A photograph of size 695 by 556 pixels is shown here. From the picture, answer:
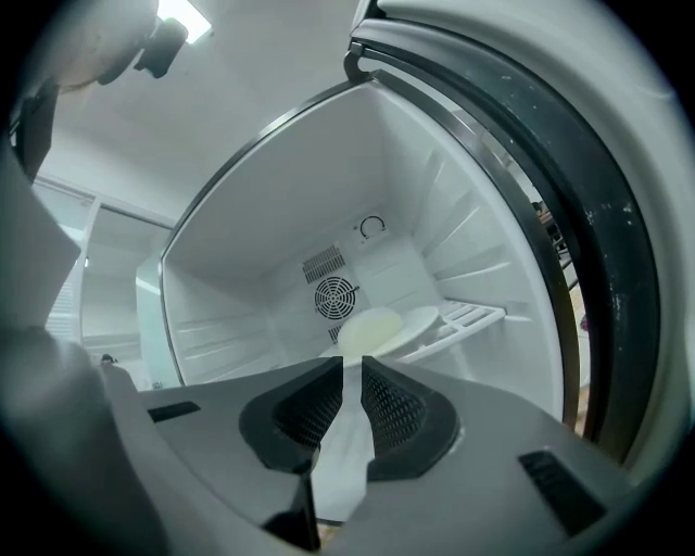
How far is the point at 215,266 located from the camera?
0.259 metres

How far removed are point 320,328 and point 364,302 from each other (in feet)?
0.335

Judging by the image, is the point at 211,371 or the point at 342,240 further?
the point at 342,240

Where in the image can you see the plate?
(417, 323)

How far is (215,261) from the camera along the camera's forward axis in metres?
0.250

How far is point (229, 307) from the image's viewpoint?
0.887 feet

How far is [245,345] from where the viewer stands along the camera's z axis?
0.266 m

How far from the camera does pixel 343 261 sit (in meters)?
0.313

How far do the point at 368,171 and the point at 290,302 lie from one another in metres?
0.287

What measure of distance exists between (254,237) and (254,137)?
15.8 cm

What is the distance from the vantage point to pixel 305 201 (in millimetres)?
231

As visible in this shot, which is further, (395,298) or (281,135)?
(395,298)

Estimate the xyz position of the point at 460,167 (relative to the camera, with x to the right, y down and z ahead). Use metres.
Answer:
(0.072, -0.071, 0.082)

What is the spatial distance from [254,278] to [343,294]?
0.223 meters

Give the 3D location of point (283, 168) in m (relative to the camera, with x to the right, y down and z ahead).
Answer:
(-0.076, -0.129, 0.166)

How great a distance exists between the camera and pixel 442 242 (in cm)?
16.2

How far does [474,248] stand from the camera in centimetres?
11.0

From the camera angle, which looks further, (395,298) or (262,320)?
(262,320)
